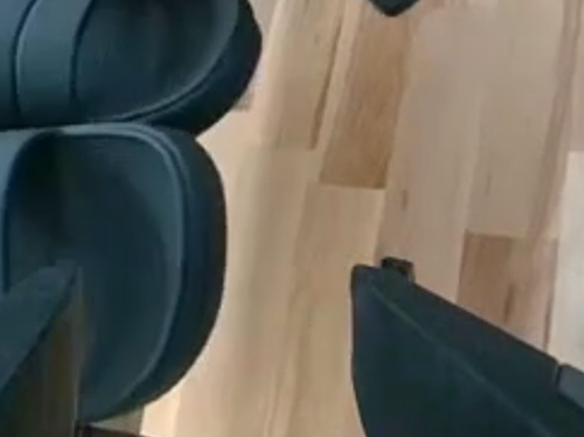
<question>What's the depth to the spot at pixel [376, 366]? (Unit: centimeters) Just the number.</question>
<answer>9.8</answer>
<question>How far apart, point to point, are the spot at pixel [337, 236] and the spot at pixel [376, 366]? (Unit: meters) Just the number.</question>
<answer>0.360</answer>
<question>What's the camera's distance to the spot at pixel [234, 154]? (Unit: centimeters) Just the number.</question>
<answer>49.4</answer>
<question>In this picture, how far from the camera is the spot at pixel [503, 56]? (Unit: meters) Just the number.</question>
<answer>0.467</answer>
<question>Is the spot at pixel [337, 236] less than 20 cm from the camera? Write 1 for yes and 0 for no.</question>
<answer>0</answer>
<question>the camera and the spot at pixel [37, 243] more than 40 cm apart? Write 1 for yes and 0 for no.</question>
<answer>0</answer>
